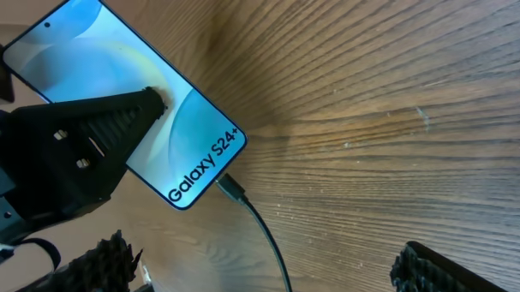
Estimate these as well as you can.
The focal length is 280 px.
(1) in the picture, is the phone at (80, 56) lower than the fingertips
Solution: no
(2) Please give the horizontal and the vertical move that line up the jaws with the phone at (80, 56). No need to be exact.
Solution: 13 cm left, 5 cm up
